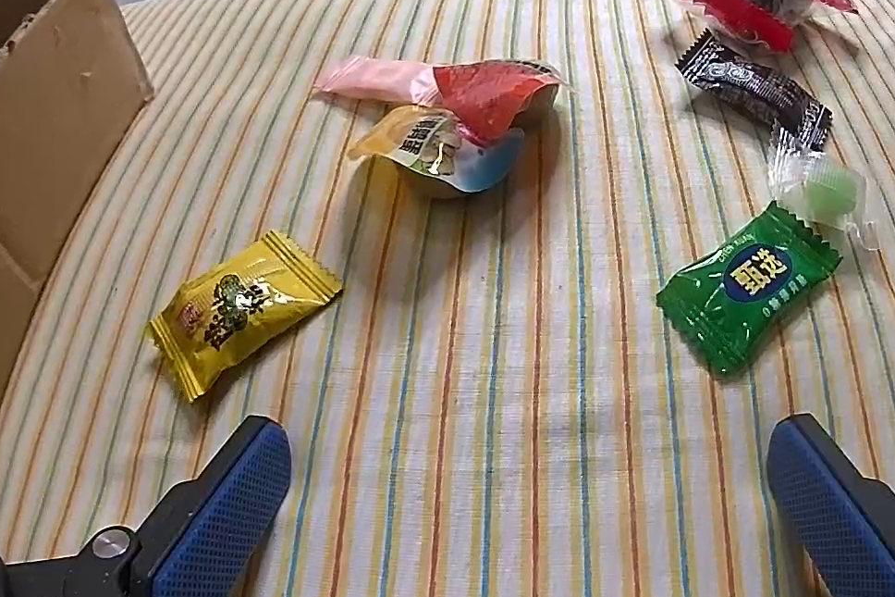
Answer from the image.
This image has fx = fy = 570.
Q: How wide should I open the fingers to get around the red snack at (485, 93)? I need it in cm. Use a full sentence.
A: A grasp on the red snack at (485, 93) requires a jaw opening of about 2.8 cm.
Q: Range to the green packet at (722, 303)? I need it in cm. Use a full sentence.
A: From where the picture was taken, the green packet at (722, 303) is about 12.1 cm away.
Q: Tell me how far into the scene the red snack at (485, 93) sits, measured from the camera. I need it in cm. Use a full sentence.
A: The z-distance from the camera to the red snack at (485, 93) is 14.0 cm.
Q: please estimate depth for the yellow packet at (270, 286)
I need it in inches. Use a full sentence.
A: Looking through the camera, the yellow packet at (270, 286) is about 4.9 in away.
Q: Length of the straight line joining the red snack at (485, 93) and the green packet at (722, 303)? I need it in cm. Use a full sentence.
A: The red snack at (485, 93) and the green packet at (722, 303) sit about 7.7 cm from each other.
